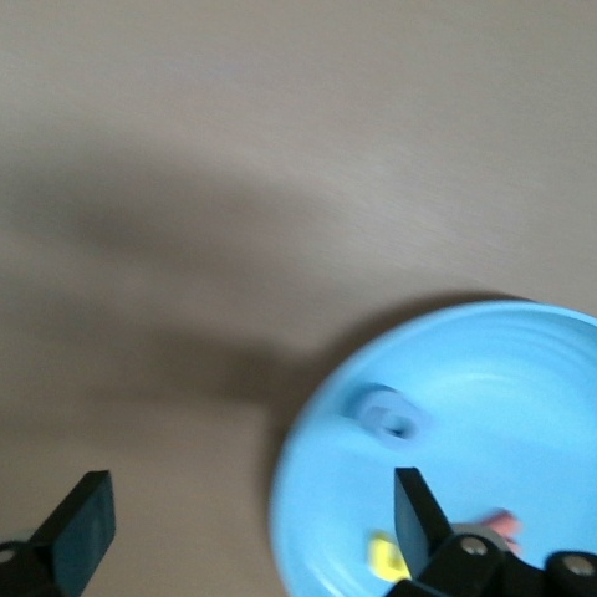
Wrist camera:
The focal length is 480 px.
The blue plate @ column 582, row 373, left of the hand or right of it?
Right for the blue plate @ column 582, row 373.

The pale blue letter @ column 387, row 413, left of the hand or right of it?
Right for the pale blue letter @ column 387, row 413.

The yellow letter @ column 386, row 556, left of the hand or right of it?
Right for the yellow letter @ column 386, row 556.

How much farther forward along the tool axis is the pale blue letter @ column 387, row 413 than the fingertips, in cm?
Roughly 5.8 cm ahead of the tips.

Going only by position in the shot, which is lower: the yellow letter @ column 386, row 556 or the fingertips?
The yellow letter @ column 386, row 556 is lower in the shot.

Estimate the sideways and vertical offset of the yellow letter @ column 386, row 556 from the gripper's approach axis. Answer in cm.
Move 6.0 cm right and 7.4 cm down.

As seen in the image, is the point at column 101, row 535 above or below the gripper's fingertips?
The point at column 101, row 535 appears below the gripper's fingertips in the image.

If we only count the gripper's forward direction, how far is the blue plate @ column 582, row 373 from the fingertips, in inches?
Around 2.2 in to go.

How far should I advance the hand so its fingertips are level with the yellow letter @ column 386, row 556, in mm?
62 mm ahead.

